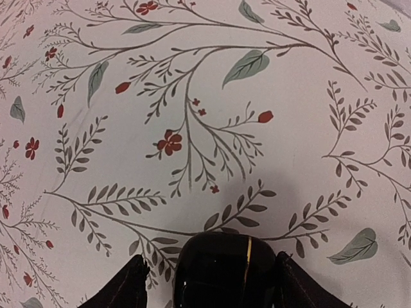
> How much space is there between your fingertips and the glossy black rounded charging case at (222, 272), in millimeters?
18 mm
